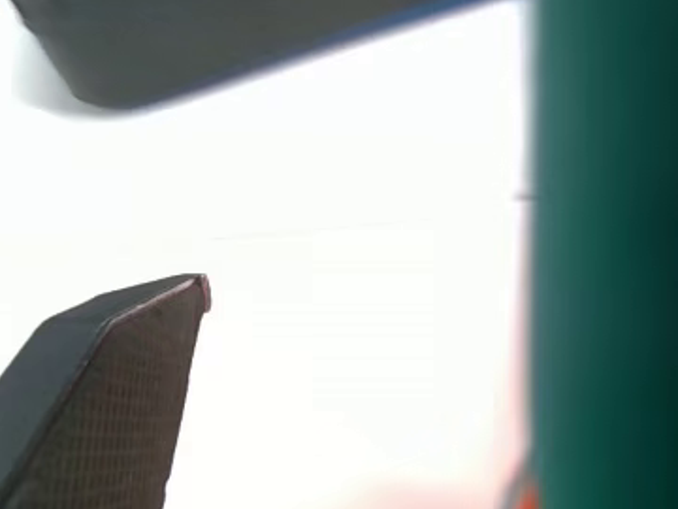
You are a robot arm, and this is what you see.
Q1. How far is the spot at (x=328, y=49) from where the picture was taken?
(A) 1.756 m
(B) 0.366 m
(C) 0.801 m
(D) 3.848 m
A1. B

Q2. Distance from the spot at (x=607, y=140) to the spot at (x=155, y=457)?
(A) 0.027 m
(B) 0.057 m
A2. B

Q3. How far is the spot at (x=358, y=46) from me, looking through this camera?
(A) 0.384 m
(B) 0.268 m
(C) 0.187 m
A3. A

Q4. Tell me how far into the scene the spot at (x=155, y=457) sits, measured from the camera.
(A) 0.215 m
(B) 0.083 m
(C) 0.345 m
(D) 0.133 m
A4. B

